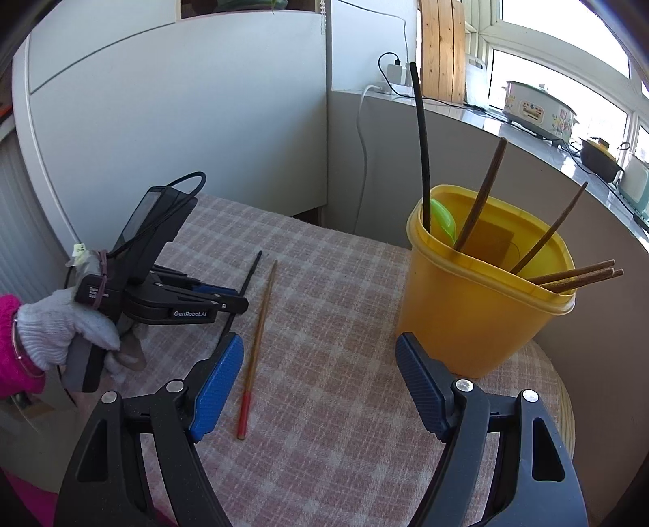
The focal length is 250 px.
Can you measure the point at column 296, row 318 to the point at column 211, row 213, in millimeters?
271 mm
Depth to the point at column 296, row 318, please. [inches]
10.4 in
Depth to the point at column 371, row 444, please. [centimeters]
17.0 cm
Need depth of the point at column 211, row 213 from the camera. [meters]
0.411 m
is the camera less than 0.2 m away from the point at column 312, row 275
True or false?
false
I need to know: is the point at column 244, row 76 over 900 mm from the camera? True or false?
false
